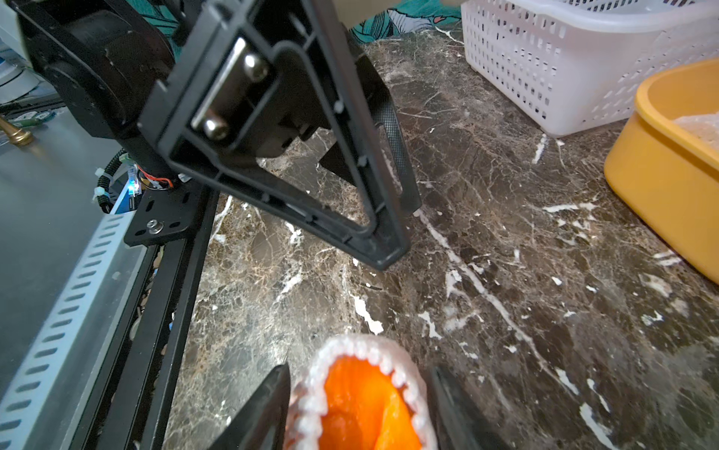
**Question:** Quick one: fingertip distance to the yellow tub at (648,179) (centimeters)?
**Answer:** 23.2 centimeters.

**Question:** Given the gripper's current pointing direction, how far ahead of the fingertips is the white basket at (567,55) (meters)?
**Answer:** 0.170 meters.

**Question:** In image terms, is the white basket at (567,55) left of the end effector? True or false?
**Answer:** False

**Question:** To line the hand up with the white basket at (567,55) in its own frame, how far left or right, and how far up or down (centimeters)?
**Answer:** Right: 16.2 centimeters and up: 11.5 centimeters.

